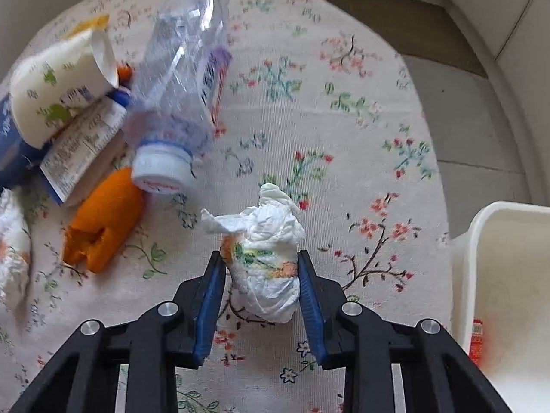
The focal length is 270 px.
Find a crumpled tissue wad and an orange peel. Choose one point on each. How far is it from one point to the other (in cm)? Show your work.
Crumpled tissue wad: at (263, 259), depth: about 10.4 cm
Orange peel: at (104, 224), depth: about 13.6 cm
Offset across the image: about 9.3 cm
Depth offset = 13.6 - 10.4 = 3.2 cm
Distance = sqrt(offset across the image^2 + depth offset^2) = sqrt(9.3^2 + 3.2^2) = 9.8 cm
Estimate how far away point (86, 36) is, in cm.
12.7
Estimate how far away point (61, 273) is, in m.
0.144
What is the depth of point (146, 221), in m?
0.152
